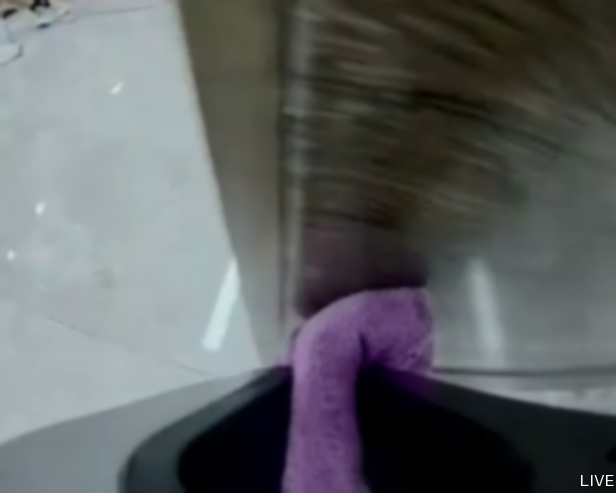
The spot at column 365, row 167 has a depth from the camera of 0.069 metres.
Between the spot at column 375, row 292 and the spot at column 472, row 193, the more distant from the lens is the spot at column 375, row 292.
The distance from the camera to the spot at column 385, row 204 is 0.078 metres.
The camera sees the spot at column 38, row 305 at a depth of 0.399 metres.
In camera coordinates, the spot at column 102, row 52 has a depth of 0.871 metres.
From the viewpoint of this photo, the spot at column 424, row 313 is 0.106 metres away.
